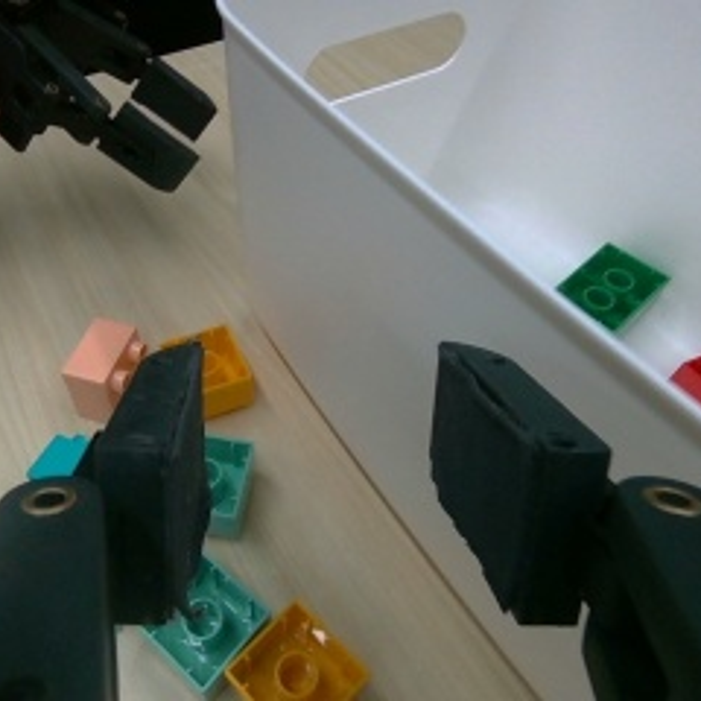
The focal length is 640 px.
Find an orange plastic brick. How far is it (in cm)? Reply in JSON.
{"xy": [109, 354], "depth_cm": 25.7}
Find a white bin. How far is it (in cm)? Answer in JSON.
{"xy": [664, 127], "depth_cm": 26.1}
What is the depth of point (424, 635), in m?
0.216
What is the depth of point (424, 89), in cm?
28.9
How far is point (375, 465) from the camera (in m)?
0.233
